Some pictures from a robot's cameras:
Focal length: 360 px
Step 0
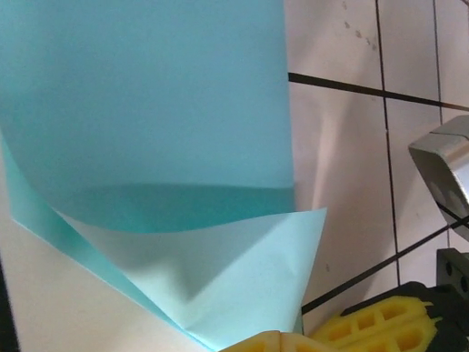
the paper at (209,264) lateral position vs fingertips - Left 0.9in.
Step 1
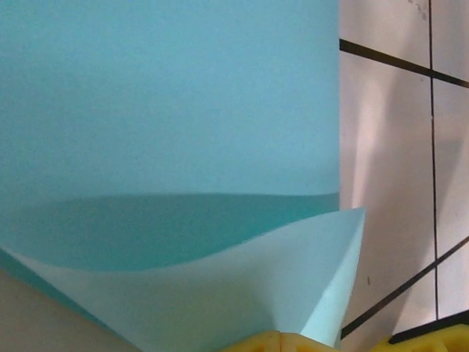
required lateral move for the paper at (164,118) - Left.
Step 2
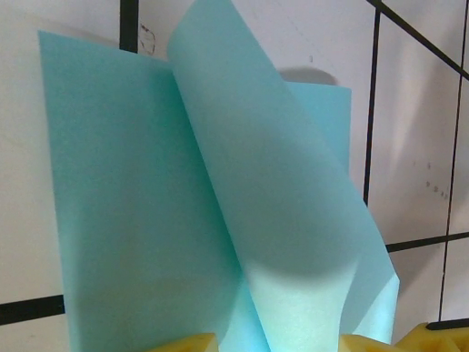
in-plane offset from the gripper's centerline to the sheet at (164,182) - Left 1.0in and up 1.7in.
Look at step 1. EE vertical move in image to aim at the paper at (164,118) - Up.
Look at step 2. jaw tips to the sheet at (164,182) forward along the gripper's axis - 0.4in.
